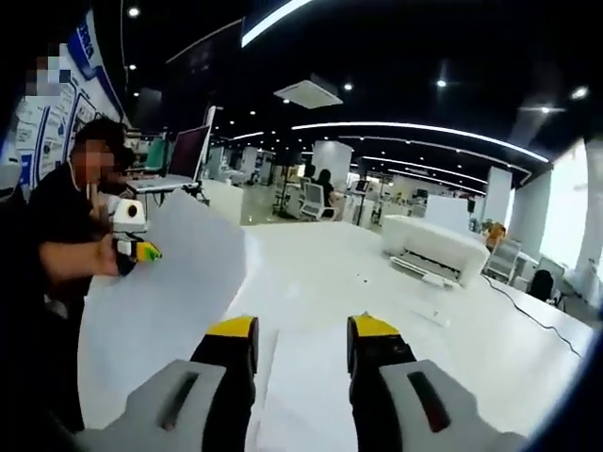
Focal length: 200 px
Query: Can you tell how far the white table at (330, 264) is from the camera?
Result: 55.6 centimeters
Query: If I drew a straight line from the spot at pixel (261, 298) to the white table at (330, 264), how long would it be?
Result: 26.2 centimeters
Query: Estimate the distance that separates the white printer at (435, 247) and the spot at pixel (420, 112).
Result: 375.5 centimeters
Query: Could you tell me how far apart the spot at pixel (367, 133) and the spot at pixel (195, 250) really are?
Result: 559.2 centimeters
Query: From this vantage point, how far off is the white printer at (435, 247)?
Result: 56.7 centimeters
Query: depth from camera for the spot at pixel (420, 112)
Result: 285.6 centimeters
